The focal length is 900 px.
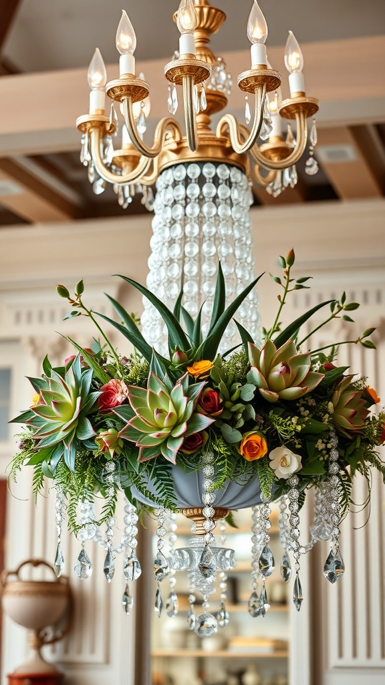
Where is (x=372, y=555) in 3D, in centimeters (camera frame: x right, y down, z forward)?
(81, 96, 408)

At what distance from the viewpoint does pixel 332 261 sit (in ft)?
14.2

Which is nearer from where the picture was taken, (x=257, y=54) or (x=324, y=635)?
(x=257, y=54)

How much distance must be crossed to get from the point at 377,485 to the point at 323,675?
880mm

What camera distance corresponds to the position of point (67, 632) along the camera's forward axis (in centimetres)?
431

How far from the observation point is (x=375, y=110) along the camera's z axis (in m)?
3.14

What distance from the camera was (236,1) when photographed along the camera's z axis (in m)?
3.41

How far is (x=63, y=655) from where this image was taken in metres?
4.31

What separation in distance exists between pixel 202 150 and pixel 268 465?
2.15ft

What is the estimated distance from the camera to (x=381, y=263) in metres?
4.26

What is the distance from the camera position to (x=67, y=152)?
4.34m

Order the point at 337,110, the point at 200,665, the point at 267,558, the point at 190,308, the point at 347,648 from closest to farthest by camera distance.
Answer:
the point at 267,558, the point at 190,308, the point at 337,110, the point at 347,648, the point at 200,665

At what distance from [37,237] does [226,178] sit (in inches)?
126

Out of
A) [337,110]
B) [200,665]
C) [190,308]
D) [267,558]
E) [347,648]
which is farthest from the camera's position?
[200,665]

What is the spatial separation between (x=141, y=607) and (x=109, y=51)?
2.61 metres

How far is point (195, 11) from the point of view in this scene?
74.0 inches

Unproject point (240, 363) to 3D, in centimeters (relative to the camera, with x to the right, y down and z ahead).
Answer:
(8, 3, 145)

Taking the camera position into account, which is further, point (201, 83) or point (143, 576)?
point (143, 576)

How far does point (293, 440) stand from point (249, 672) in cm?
363

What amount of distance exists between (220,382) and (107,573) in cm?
37

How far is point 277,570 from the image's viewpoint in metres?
4.68

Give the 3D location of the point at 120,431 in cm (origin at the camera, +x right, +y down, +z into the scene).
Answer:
(-11, 13, 135)

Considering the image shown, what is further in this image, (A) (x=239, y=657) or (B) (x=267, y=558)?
(A) (x=239, y=657)
